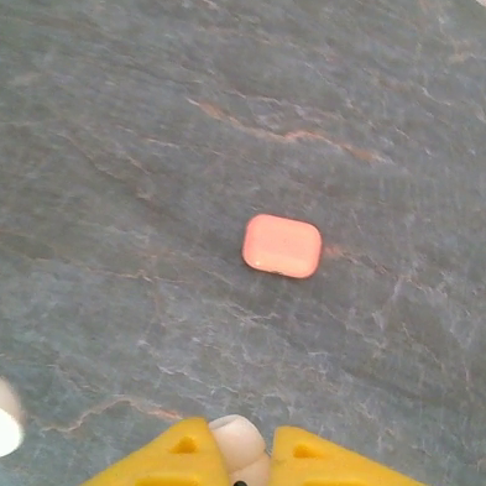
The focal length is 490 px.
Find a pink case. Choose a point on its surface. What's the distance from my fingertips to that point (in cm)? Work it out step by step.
Where the fingertips would meet: at (255, 451), depth ≈ 9.3 cm
Pink case: at (282, 245), depth ≈ 37.2 cm
Forward = object depth − fingertip depth = 37.2 − 9.3 = 27.9 cm
Right of the fingertips ≈ 2.2 cm
Down from the fingertips ≈ -5.3 cm
Total distance = √(forward² + right² + down²) = √(27.9² + 2.2² + (-5.3)²) = 28.5 cm
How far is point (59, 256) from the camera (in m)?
0.370
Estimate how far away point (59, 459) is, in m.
0.324
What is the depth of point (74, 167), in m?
0.397
